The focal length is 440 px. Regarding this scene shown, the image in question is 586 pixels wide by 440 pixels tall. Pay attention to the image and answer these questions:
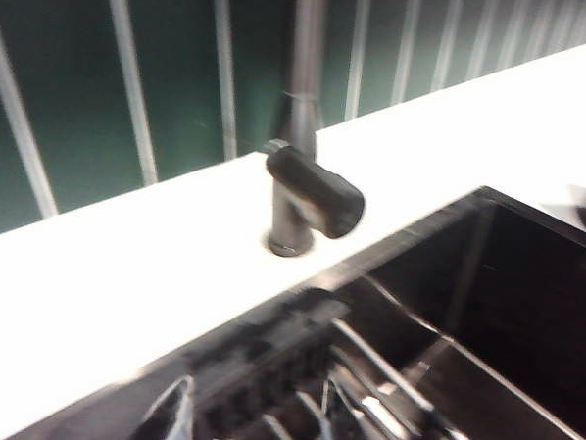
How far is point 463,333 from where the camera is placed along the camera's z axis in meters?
0.551

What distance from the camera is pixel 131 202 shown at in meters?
0.366

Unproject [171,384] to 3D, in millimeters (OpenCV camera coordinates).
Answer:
(-76, 103, 281)

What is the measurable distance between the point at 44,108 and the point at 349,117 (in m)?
0.301

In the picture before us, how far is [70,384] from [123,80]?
0.207 metres

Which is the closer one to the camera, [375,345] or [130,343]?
[130,343]

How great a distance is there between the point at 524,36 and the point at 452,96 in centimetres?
17.0

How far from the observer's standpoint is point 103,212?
35.4cm

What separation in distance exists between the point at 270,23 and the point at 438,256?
27.4cm

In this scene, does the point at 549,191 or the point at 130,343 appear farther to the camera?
the point at 549,191

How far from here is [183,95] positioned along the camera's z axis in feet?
1.163

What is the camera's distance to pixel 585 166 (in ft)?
1.780

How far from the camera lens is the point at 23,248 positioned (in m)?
0.322

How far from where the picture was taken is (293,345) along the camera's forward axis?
31.2 cm

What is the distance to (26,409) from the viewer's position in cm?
27.2

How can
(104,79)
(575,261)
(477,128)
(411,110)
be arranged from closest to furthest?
(104,79) < (575,261) < (411,110) < (477,128)

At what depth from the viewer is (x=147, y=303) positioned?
34.6cm

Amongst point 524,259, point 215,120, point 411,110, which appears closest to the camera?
point 215,120

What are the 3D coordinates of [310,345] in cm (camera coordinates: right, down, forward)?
(1.3, 9.2, 32.7)

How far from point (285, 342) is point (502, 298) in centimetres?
30.0

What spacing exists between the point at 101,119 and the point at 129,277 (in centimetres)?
12.8

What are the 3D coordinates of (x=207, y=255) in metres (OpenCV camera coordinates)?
(-0.075, 0.031, 0.392)

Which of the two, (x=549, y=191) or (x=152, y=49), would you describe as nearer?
(x=152, y=49)
